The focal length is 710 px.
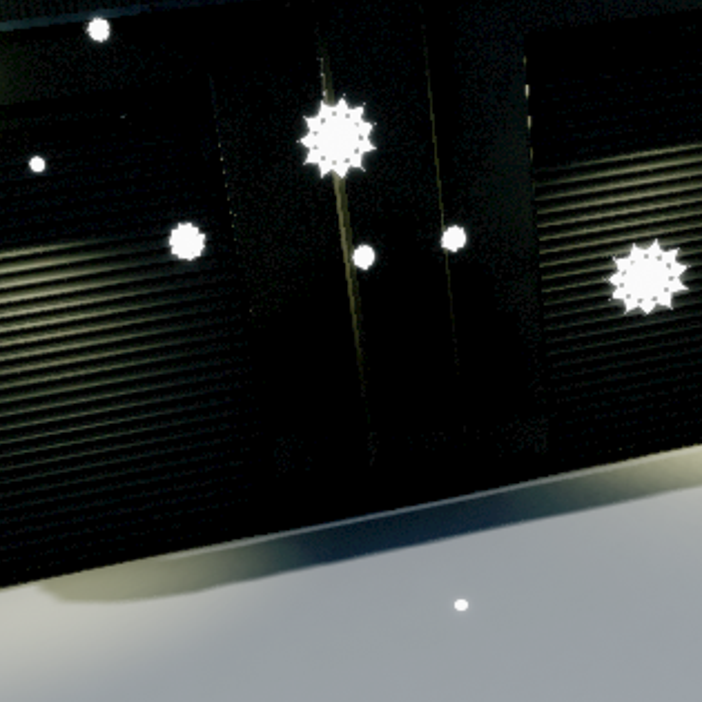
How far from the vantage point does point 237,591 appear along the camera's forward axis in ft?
18.3

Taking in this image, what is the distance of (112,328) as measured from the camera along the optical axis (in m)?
7.10

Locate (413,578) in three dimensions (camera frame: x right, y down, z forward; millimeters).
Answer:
(477, 1791, 5459)

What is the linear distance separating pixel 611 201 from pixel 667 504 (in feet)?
11.6

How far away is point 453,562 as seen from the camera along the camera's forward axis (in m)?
5.72

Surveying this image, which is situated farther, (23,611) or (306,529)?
(306,529)

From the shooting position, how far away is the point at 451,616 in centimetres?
473

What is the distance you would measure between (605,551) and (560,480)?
2.12 meters

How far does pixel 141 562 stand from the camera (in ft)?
21.7

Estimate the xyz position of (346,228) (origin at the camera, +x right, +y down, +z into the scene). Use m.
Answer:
(-0.09, -1.11, 7.23)

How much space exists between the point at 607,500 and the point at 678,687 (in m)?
3.32

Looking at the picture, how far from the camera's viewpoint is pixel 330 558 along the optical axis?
6156mm

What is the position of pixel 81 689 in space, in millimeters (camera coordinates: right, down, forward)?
(-1756, 2206, 4163)

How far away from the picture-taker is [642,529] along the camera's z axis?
6.01 m

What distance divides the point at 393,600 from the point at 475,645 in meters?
0.90

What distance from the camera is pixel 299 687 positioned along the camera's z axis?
396 centimetres

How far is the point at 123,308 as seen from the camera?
7131 millimetres

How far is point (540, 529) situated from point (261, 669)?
302cm

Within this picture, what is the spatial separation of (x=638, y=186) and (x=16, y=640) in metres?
7.77
